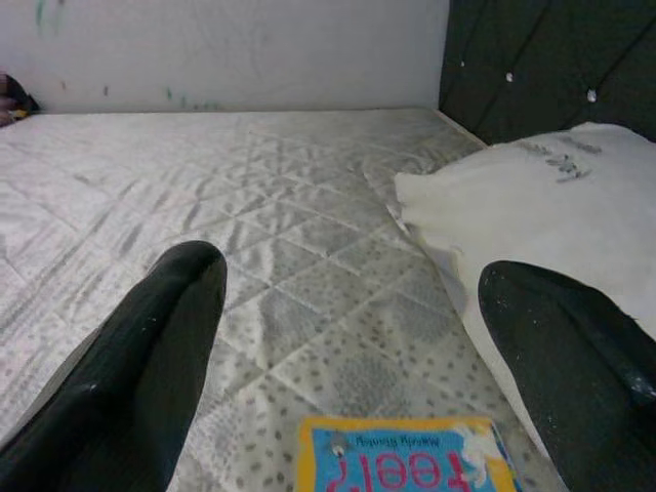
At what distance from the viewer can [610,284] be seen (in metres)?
0.303

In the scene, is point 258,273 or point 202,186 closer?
point 258,273

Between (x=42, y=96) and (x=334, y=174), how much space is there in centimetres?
102.2

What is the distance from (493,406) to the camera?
0.369 m

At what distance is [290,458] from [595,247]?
11.59 inches

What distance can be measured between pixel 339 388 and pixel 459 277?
0.168 m

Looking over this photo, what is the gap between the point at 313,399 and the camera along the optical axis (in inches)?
14.66

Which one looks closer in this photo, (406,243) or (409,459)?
(409,459)

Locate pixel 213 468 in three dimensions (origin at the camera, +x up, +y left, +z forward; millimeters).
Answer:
(-171, 88, 315)

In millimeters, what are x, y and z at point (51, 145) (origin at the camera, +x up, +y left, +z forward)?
(235, 668, 1001)

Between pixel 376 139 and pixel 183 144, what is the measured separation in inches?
18.56

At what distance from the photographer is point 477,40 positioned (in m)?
1.027

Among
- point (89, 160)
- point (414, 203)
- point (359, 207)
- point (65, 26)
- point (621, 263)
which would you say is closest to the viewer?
point (621, 263)

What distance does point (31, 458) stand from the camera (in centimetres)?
4.9

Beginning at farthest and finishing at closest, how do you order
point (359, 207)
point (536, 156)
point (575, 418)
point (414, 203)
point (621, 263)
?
point (359, 207) > point (414, 203) > point (536, 156) > point (621, 263) > point (575, 418)

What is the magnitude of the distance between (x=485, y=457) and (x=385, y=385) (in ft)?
0.328

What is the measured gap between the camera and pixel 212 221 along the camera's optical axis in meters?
0.660

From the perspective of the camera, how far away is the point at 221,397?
371mm

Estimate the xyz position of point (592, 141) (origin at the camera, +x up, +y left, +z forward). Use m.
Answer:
(0.115, -0.300, 0.473)

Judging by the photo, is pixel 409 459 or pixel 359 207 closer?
pixel 409 459

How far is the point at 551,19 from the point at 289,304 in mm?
704

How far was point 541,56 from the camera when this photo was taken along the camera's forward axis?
780 mm

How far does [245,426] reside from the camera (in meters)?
0.346
